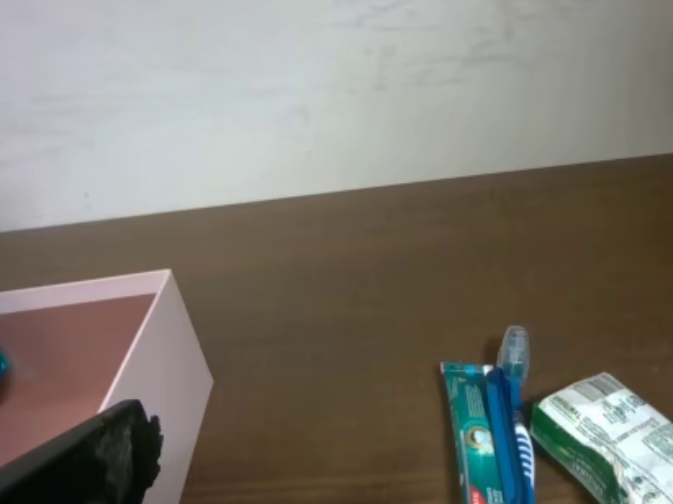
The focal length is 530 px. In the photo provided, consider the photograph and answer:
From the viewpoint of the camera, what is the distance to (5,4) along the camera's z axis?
0.55m

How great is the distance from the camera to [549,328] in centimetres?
36.3

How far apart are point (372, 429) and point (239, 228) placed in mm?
329

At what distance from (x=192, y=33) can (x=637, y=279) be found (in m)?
0.48

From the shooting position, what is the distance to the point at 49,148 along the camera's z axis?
2.059ft

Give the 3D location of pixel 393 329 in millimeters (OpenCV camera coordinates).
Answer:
(43, 57, 394)

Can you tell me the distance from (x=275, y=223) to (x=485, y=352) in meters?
0.30

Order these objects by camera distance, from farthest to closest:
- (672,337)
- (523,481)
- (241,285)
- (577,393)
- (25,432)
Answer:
1. (241,285)
2. (25,432)
3. (672,337)
4. (577,393)
5. (523,481)

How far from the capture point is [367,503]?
10.87 inches

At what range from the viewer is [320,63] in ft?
1.83

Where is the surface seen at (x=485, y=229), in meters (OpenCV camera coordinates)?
(0.144, -0.021, 0.500)

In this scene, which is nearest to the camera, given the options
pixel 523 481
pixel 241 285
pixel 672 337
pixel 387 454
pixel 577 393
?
pixel 523 481

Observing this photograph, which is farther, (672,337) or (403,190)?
(403,190)

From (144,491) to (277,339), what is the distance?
0.31 metres

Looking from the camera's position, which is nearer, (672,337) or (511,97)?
(672,337)

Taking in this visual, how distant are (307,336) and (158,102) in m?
0.34

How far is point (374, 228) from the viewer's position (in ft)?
1.78

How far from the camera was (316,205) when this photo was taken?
2.009 ft

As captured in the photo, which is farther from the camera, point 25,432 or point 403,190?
point 403,190

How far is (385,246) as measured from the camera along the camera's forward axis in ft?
1.65

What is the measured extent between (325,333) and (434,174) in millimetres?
286

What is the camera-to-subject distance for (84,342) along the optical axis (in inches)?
14.01

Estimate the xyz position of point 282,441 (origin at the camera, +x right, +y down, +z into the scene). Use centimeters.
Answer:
(-3.1, 11.1, 32.3)
